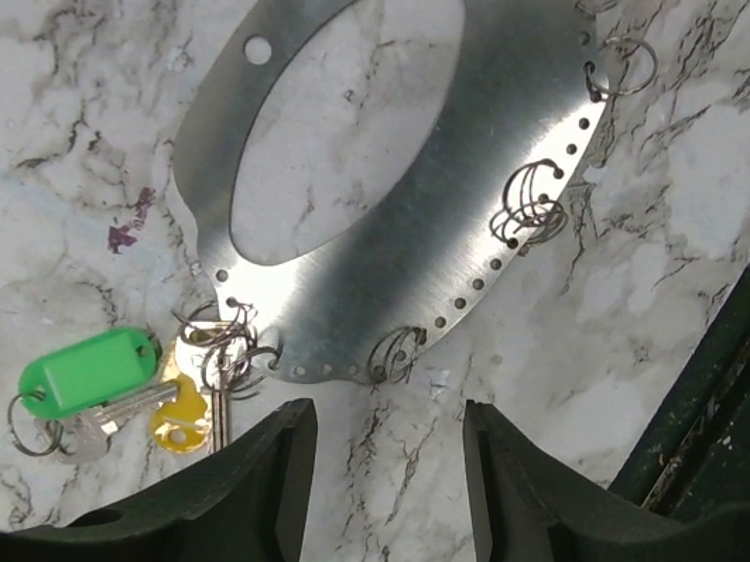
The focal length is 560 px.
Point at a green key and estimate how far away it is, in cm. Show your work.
Location: (113, 363)
Edges: (23, 400), (154, 347)
Size in pixels = √((154 − 23)² + (400 − 347)²) = 141 px
Real size ≈ 4.9 cm
Distance = focal length × real size ÷ size in pixels = 560 × 4.9 ÷ 141 = 19.5 cm
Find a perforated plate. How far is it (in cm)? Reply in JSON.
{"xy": [417, 261], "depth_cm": 19.9}
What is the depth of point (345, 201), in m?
0.193
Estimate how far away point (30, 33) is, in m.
0.172
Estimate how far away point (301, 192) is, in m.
0.191
